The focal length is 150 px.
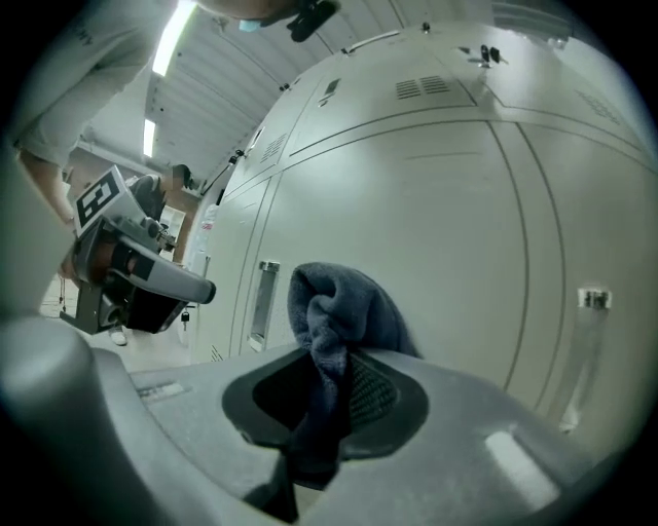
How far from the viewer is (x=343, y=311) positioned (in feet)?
0.286

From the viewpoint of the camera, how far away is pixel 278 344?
0.475 feet

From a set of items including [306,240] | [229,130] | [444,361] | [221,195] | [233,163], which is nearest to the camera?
[444,361]

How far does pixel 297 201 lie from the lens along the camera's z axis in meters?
0.178

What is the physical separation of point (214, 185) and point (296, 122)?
4.335 m

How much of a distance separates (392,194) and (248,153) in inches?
19.70

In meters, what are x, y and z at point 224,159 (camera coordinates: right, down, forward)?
(-2.239, -2.198, 2.572)

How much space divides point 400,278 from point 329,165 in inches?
5.80

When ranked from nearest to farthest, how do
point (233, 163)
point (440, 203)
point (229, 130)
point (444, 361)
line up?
point (444, 361), point (440, 203), point (233, 163), point (229, 130)

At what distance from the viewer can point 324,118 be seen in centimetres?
20.4

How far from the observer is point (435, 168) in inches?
3.86

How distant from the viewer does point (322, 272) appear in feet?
0.331

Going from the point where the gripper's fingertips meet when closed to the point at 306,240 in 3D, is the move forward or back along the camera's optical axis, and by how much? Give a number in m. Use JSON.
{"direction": "forward", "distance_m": 0.047}

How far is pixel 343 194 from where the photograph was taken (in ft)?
0.464

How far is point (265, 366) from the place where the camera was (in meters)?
0.062

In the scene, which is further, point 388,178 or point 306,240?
point 306,240

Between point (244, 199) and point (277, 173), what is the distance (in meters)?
0.104

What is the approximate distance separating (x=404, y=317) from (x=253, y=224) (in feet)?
0.781

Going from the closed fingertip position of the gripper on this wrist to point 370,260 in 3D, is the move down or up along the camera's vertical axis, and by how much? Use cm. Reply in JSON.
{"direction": "up", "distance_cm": 5.5}

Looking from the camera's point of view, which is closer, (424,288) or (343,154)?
(424,288)

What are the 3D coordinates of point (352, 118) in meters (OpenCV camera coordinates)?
(0.030, -0.198, 0.166)

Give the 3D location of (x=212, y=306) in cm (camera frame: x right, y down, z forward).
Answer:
(-23.8, 8.9, 26.5)

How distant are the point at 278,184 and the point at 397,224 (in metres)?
0.193

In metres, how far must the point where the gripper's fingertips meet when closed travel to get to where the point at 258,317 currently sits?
0.102

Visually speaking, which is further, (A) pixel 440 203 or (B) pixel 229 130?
(B) pixel 229 130

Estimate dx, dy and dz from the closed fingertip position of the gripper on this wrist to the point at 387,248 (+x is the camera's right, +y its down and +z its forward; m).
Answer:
(0.048, -0.064, 0.002)

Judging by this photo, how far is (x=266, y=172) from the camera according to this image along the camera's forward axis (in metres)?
0.257
